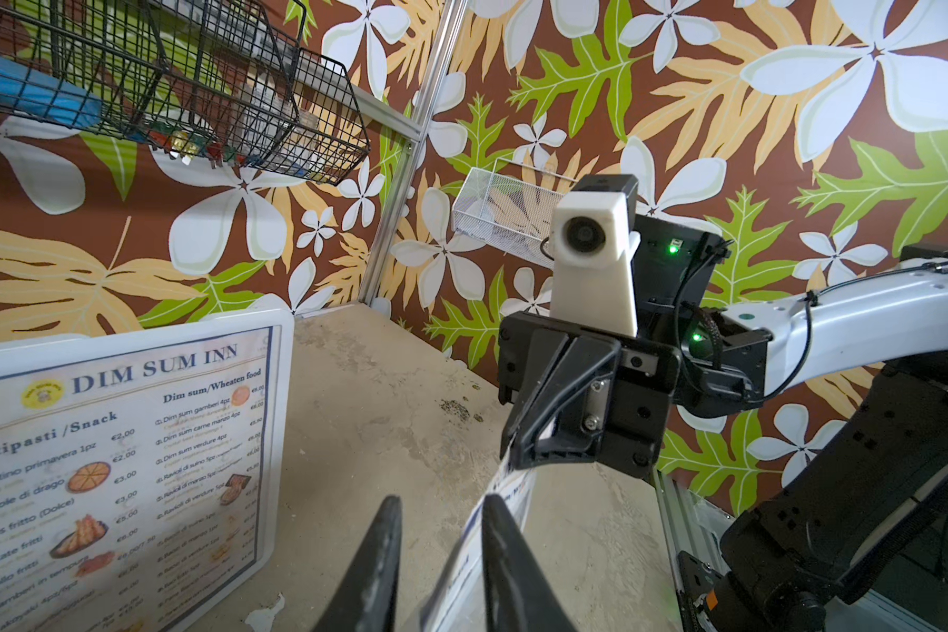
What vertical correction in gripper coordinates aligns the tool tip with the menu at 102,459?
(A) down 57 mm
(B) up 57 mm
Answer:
(A) down 57 mm
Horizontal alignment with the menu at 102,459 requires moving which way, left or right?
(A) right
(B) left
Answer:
(B) left
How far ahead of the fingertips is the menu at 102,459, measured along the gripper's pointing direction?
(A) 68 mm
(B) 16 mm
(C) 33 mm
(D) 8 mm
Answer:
(A) 68 mm
